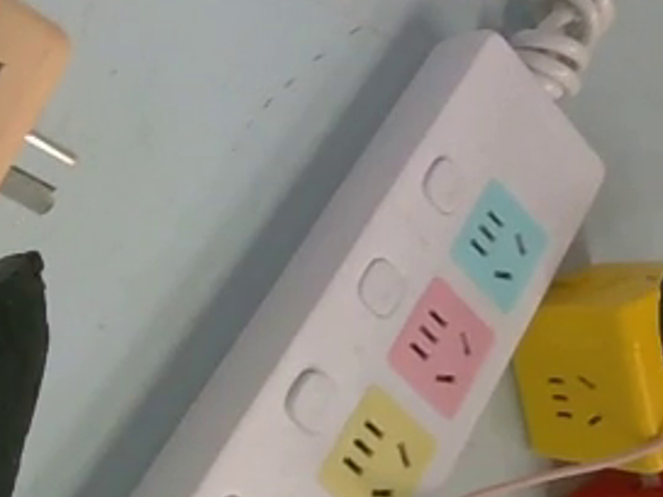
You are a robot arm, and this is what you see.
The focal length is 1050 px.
Question: Depth estimate for pixel [223, 334], please.
A: 9.9 cm
B: 32.7 cm
C: 5.5 cm
D: 18.0 cm
Answer: B

Question: What's the depth of pixel [578, 352] in this frame?
A: 60.3 cm
B: 22.2 cm
C: 36.6 cm
Answer: C

Question: What's the z-distance of pixel [179, 398] from the camera?
A: 17.9 cm
B: 31.8 cm
C: 10.1 cm
Answer: B

Question: Checking: how far is pixel [527, 252] from my camera right now?
A: 36.2 cm
B: 25.2 cm
C: 52.0 cm
Answer: A

Question: How far into the scene is pixel [118, 344], counting from the camera?
A: 19.1 cm
B: 30.7 cm
Answer: B

Question: what's the real distance pixel [532, 115] to pixel [118, 344]
A: 16.3 cm
B: 28.1 cm
Answer: A

